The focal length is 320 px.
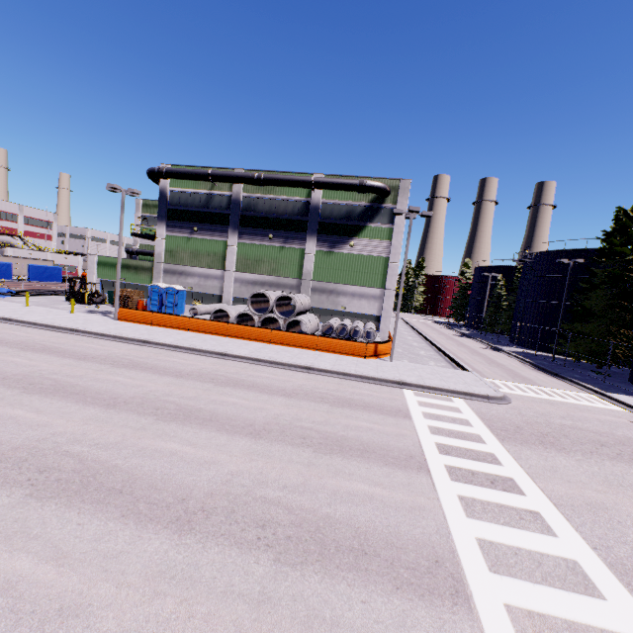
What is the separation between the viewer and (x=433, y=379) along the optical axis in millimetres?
17938

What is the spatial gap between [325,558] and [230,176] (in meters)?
30.9

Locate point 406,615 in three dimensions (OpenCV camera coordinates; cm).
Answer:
(134, 443, 469)

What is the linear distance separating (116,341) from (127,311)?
603 cm

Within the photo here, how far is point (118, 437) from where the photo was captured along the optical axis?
854 centimetres

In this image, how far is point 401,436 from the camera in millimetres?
10672

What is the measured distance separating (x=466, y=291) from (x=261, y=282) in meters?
55.7

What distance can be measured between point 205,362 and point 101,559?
1210cm

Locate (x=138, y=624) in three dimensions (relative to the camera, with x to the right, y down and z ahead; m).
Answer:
(-2.33, 4.04, 4.15)

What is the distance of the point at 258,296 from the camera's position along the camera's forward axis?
26953 millimetres

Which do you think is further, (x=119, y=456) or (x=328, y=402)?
(x=328, y=402)

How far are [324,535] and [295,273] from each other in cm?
2655

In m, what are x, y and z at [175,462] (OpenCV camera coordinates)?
(-3.45, 3.57, 7.75)

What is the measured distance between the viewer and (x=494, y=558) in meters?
5.96

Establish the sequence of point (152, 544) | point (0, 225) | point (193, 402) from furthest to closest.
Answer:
point (0, 225) > point (193, 402) > point (152, 544)

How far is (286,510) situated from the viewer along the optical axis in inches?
258

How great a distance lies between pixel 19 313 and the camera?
2272 centimetres

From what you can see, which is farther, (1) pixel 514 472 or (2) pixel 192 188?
(2) pixel 192 188

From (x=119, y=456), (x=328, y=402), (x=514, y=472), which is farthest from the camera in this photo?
(x=328, y=402)

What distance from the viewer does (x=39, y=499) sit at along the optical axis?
6.05 m

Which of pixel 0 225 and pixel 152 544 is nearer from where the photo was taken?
pixel 152 544

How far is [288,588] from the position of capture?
4.88m

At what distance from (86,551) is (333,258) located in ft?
90.1
